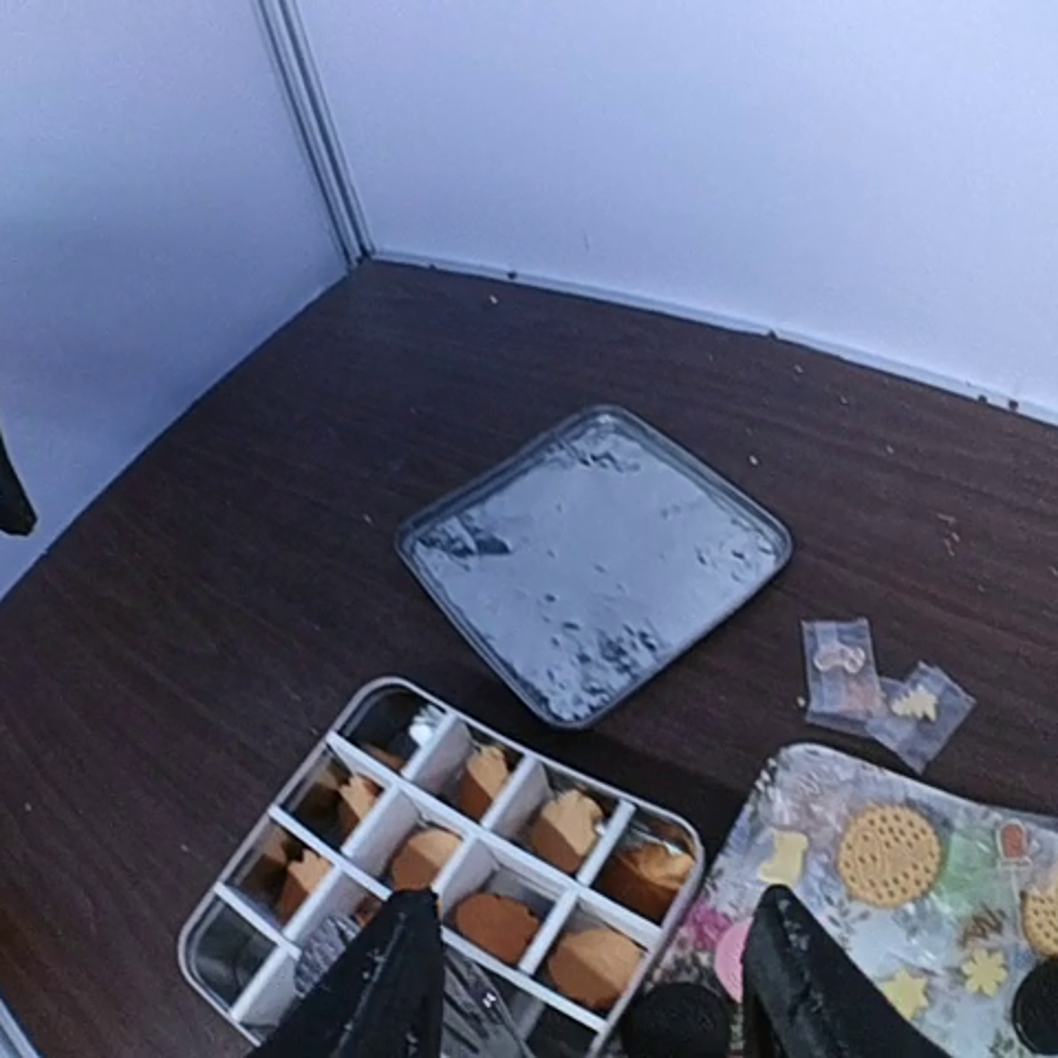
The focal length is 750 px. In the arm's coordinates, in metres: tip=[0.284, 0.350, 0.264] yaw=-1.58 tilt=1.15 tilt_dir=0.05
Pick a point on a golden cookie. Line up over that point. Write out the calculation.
Golden cookie: pixel (891, 849)
Where the gripper would land: (666, 1023)
Error right in the image ≈ 0.105 m
Error up in the image ≈ 0.067 m
Image right, in the arm's axes = (cos(yaw), sin(yaw)) = (cos(-1.58), sin(-1.58)) = (-0.009, -1.000)
Image up, in the arm's axes = (-sin(yaw), cos(yaw)) = (1.000, -0.009)
Move = error right × image right + error up × image up = 0.105 × (-0.009, -1.000) + 0.067 × (1.000, -0.009) = (0.066, -0.106) m
Goal = tip + move = (0.284, 0.350) + (0.066, -0.106) = (0.350, 0.244) m
Length of the move = √(0.066² + (-0.106)²) = 0.125 m
Lined up before the move (within 0.02 m)? 0.125 ≥ 0.02, so no
